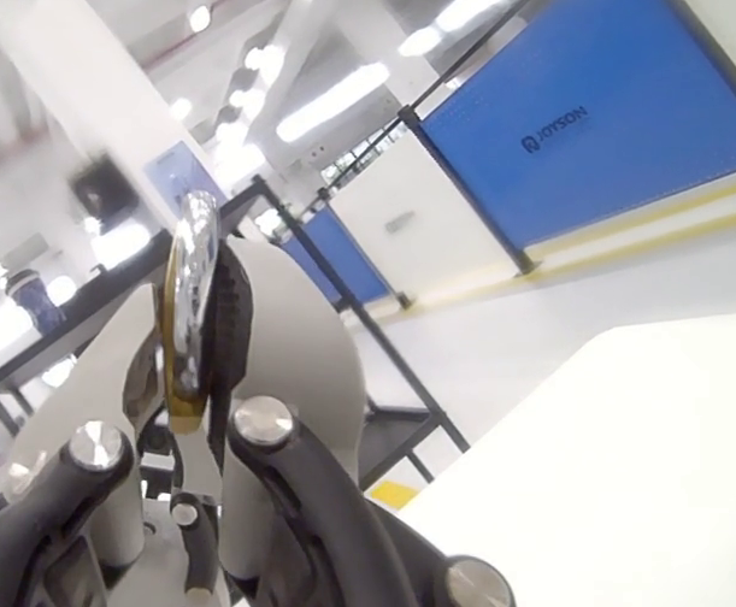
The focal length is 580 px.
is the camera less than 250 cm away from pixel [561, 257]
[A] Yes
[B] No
[B] No
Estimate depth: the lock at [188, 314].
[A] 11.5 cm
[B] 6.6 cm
[A] 11.5 cm
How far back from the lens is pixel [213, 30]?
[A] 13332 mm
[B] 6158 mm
[B] 6158 mm
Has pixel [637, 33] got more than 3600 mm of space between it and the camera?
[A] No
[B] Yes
[A] No
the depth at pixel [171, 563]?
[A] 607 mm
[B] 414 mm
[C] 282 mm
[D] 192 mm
[D] 192 mm
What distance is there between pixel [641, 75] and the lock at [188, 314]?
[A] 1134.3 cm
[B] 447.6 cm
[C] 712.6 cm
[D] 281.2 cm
[D] 281.2 cm
